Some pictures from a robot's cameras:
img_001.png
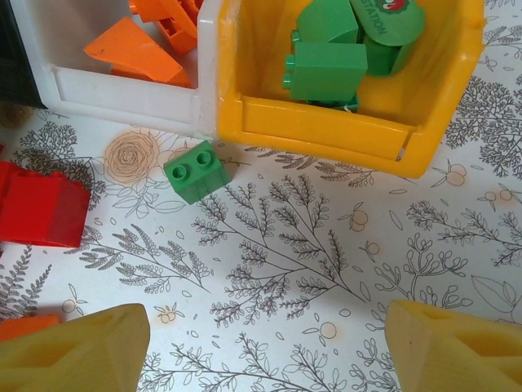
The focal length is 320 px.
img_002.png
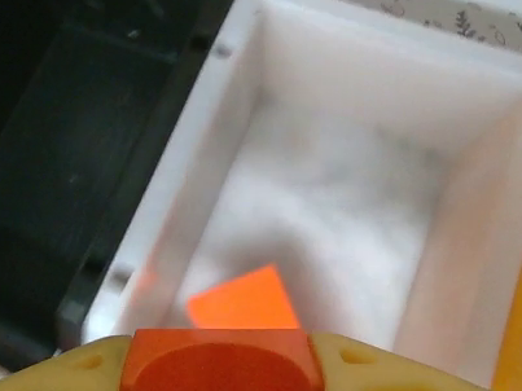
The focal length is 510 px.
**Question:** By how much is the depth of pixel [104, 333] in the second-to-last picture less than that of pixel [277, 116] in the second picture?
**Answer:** 18.5 cm.

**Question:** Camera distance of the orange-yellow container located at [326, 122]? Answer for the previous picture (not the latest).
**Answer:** 17.4 cm.

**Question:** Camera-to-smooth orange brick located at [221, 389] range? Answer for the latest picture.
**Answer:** 8.0 cm.

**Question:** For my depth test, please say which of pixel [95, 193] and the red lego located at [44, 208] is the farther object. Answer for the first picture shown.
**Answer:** Pixel [95, 193].

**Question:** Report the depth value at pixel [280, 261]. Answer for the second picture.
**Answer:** 24.2 cm.

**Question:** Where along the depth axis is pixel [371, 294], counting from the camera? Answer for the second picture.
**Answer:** 23.9 cm.

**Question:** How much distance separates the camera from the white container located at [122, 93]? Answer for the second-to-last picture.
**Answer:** 19.2 cm.

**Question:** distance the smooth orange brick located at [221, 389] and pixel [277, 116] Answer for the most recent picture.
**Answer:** 19.1 cm.

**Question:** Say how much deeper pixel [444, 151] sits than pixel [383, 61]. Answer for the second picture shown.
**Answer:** 5.1 cm.

